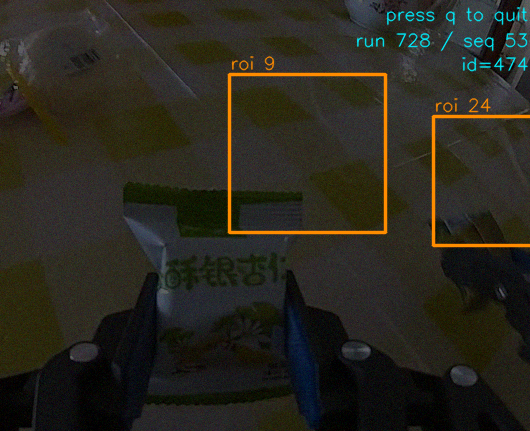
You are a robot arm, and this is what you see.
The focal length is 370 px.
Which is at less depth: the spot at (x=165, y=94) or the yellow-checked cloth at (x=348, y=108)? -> spot at (x=165, y=94)
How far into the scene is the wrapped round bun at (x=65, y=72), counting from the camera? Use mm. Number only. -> 204
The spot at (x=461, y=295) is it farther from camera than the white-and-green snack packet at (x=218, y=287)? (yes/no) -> Yes.
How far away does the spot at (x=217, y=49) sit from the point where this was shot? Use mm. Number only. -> 360
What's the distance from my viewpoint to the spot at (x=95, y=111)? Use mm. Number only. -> 245
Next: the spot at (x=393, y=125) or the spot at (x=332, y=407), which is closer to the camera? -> spot at (x=332, y=407)
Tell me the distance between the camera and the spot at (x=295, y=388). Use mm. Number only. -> 87
